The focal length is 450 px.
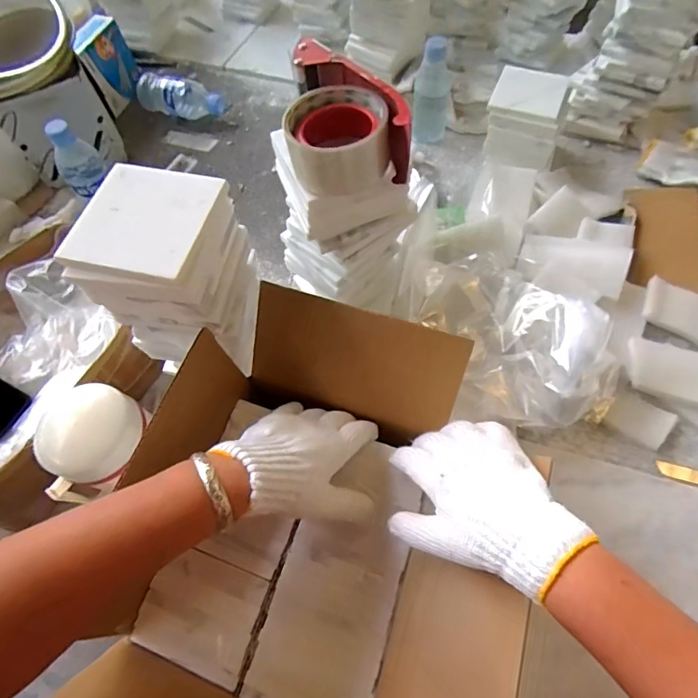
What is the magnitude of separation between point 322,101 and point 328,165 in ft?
0.220

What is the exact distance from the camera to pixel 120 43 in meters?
0.800

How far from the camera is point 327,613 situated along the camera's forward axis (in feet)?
1.282

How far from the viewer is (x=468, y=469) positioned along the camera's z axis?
0.329m

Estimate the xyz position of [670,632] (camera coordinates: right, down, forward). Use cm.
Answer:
(17.3, 15.2, 24.3)

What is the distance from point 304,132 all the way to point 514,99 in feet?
1.430

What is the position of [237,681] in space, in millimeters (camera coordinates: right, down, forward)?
(-90, 269, 365)

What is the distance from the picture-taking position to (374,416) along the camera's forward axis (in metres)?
0.464

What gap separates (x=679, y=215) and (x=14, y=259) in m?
0.901

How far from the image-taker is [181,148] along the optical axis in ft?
2.659

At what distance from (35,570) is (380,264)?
1.389ft

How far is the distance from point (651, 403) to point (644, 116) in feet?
1.540

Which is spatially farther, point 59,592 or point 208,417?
point 208,417

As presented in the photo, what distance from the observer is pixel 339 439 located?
390mm

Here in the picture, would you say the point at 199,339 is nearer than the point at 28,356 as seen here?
Yes

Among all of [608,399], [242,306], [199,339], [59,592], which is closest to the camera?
[59,592]

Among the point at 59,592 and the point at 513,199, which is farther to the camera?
the point at 513,199

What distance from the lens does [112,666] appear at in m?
0.350

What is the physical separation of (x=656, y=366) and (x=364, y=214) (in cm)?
41.3

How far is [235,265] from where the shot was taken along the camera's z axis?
16.23 inches

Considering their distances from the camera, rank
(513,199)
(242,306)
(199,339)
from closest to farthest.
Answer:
(199,339) → (242,306) → (513,199)

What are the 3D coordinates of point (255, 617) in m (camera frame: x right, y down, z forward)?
(-0.080, 0.229, 0.385)

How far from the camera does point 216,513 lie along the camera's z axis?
1.007 ft
